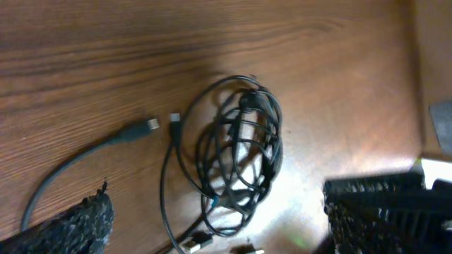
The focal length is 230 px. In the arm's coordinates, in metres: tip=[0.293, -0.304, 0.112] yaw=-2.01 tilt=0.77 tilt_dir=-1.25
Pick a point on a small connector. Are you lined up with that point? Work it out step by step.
Small connector: at (201, 239)
Spot straight below the gripper: (143, 170)
Offset right in the image ≈ 0.060 m
Offset up in the image ≈ -0.073 m
Image right, in the arm's axes = (cos(yaw), sin(yaw)) = (cos(-2.01), sin(-2.01)) = (-0.425, -0.905)
Image up, in the arm's axes = (-sin(yaw), cos(yaw)) = (0.905, -0.425)
Move = offset right · image right + offset up · image up = 0.060 · (-0.425, -0.905) + (-0.073) · (0.905, -0.425) = (-0.092, -0.023) m
Target = tip + move = (0.293, -0.304) + (-0.092, -0.023) = (0.201, -0.327) m
Distance to move = √((-0.092)² + (-0.023)²) = 0.095 m
Lined up (within 0.02 m)? 0.095 ≥ 0.02, so no
